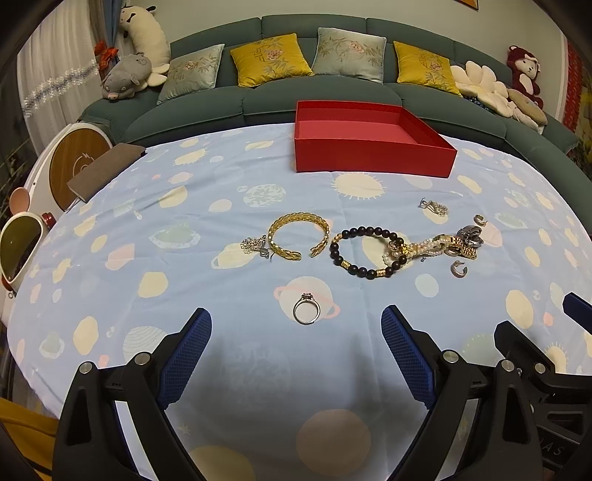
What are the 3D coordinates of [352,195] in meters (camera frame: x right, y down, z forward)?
(0.065, -0.062, 0.259)

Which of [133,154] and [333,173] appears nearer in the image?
[333,173]

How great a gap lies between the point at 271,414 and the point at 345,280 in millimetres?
118

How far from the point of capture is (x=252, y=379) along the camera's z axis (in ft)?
0.446

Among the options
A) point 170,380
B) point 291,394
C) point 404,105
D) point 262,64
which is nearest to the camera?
point 170,380

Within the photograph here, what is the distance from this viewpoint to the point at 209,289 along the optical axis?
7.29 inches

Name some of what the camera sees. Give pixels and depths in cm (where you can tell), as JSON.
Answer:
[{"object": "dark bead bracelet", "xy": [365, 255]}, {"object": "silver ring", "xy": [306, 313]}, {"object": "brown notebook", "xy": [106, 170]}, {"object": "hoop earring", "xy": [459, 268]}, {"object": "green sofa", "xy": [259, 100], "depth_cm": 82.4}, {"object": "gold cuff bangle", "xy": [299, 237]}]

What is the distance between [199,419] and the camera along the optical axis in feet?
0.372

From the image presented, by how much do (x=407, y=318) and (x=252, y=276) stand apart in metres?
0.131

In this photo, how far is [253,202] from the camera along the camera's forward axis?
0.262 meters

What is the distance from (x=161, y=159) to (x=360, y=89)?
2.867 ft

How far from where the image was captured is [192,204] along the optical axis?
0.270 meters

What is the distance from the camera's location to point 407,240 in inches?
8.19

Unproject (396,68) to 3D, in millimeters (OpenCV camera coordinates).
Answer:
(603, -1102, 978)

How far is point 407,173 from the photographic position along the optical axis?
0.952 ft

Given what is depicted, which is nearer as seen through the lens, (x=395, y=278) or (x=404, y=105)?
(x=395, y=278)

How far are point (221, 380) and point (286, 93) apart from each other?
3.341 feet

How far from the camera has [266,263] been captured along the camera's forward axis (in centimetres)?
20.1
